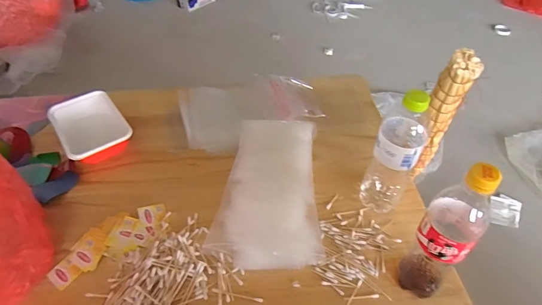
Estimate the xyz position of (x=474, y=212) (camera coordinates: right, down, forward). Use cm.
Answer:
(21.5, 6.4, 39.6)

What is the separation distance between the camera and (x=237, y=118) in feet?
2.432

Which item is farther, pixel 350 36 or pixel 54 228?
pixel 350 36

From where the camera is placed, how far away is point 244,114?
2.455 feet

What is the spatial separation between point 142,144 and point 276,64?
3.720 ft

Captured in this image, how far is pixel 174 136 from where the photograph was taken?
72.1 centimetres

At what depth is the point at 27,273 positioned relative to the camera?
1.671 ft

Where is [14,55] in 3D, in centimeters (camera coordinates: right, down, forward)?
(-112.6, -42.6, 163.9)

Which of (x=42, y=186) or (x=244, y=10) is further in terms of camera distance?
(x=244, y=10)

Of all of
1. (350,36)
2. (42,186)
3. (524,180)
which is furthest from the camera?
(350,36)

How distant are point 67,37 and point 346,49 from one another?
1.300 meters

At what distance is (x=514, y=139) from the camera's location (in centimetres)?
137.7

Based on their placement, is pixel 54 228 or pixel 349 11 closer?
pixel 54 228

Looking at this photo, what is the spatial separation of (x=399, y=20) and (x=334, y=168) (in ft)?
5.063

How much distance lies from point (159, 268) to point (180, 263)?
0.030m

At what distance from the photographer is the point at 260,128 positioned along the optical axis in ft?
2.116

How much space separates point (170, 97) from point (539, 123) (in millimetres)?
1425

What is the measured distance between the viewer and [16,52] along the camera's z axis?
1.638 metres

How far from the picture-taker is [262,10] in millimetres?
2007

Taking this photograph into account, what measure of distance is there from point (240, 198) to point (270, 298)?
155 millimetres

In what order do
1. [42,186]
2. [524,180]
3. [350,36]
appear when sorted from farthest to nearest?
[350,36] > [524,180] > [42,186]

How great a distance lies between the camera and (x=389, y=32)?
1879mm

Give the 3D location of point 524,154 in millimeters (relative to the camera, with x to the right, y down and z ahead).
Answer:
(909, 7, 1339)
